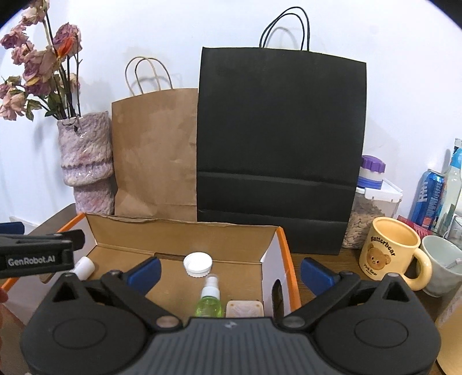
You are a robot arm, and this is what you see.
Should the camera pan right to bring the yellow mug to the centre of the shot? Format: JSON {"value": "yes"}
If the image were cropped to keep only x < width / 2, would the yellow mug be cut out? Format: JSON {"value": "yes"}
